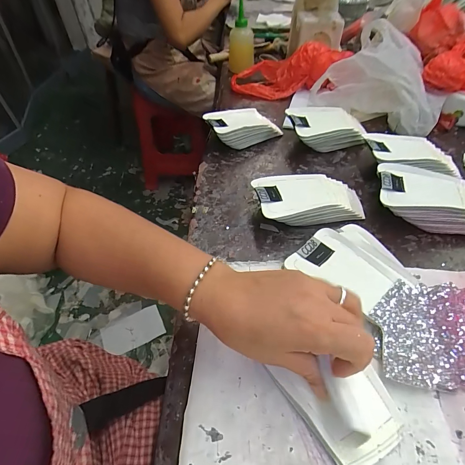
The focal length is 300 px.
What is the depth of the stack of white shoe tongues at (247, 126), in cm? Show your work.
Opposite edges: (202, 116), (282, 134)
Physical size ≈ 15.8 cm
Size in pixels = √((282 - 202)² + (134 - 116)²) = 82 px
Depth = focal length × physical size / size in pixels = 300 × 15.8 / 82 = 57.8 cm
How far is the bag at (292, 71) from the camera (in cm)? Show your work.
Opposite edges: (239, 93), (345, 51)
Physical size ≈ 26.3 cm
Size in pixels = √((345 - 239)² + (93 - 51)²) = 114 px
Depth = focal length × physical size / size in pixels = 300 × 26.3 / 114 = 69.2 cm
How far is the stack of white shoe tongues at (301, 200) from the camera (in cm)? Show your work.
Opposite edges: (260, 207), (359, 199)
Physical size ≈ 14.5 cm
Size in pixels = √((359 - 260)² + (207 - 199)²) = 99 px
Depth = focal length × physical size / size in pixels = 300 × 14.5 / 99 = 43.9 cm
